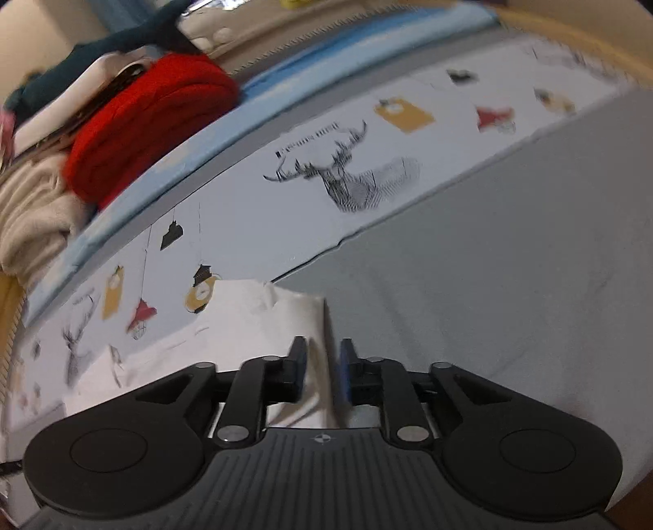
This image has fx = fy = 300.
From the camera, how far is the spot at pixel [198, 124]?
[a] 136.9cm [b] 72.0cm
[b] 72.0cm
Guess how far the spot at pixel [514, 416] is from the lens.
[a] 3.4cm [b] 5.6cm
[b] 5.6cm
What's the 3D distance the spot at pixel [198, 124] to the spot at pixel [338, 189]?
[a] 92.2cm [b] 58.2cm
[b] 58.2cm
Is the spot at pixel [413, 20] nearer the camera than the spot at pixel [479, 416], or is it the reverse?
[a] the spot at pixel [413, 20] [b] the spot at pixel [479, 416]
[b] the spot at pixel [479, 416]
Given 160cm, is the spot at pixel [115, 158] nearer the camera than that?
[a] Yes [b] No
[a] Yes
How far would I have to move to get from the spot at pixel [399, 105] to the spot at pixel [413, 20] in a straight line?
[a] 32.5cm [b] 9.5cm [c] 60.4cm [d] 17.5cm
[c] 60.4cm
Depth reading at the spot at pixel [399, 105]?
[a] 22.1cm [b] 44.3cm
[b] 44.3cm
